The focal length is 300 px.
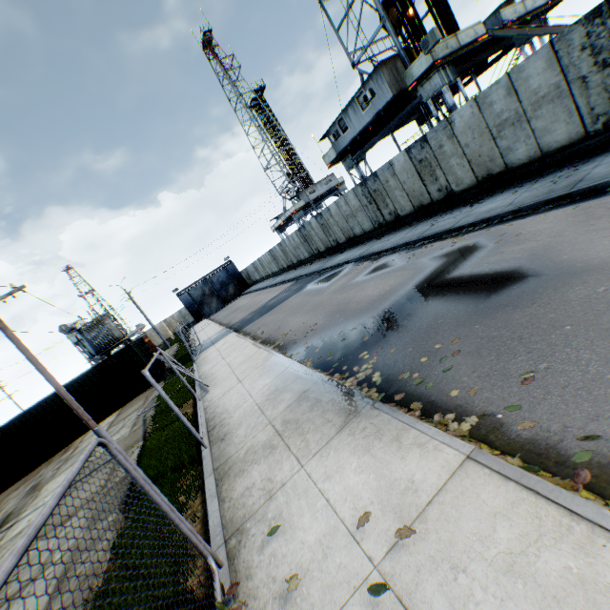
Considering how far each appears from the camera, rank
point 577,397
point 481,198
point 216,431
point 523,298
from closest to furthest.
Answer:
point 577,397 → point 523,298 → point 216,431 → point 481,198

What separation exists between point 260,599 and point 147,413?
12381mm

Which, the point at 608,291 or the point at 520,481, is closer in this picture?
the point at 520,481

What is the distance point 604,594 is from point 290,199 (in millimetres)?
47533

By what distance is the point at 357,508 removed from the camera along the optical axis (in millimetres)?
3273

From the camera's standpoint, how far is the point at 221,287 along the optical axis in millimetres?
53969

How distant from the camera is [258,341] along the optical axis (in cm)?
1399

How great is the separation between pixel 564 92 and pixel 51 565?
1728 cm

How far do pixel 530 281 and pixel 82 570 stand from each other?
946 centimetres

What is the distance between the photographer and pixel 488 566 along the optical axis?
2234 mm

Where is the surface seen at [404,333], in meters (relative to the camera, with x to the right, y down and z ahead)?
(2.15, 0.61, 6.59)

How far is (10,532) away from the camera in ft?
31.9

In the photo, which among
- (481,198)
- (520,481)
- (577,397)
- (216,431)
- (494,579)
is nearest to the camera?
(494,579)

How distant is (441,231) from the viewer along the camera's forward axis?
37.8 feet

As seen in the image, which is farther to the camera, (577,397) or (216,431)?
(216,431)

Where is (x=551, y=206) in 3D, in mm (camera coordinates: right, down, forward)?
(6488, -2598, 8031)

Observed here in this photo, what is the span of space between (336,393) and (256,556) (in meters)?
2.72

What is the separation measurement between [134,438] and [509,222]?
554 inches

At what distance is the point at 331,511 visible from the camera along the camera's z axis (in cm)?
344

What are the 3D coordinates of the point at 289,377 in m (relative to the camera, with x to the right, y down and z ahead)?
(-0.39, 1.81, 7.57)

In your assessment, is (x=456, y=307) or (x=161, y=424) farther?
(x=161, y=424)

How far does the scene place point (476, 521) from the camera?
99.6 inches

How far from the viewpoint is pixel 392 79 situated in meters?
17.0
